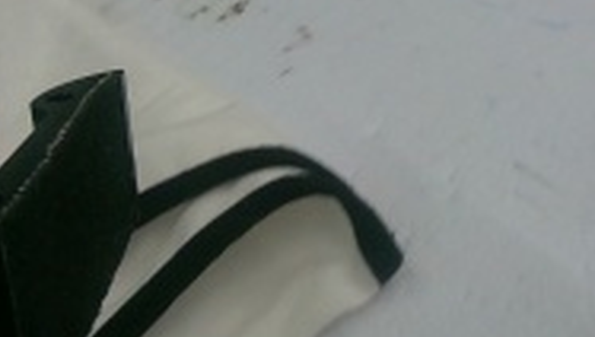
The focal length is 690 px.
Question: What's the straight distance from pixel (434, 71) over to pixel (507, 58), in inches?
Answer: 1.0 inches

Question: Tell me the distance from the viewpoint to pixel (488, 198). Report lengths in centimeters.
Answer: 19.9 centimeters

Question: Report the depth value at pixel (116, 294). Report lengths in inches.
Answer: 7.1 inches

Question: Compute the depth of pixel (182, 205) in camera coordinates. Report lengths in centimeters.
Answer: 19.6 centimeters

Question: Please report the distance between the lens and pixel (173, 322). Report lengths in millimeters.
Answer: 174 millimeters

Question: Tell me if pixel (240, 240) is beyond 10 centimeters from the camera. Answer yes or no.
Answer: yes

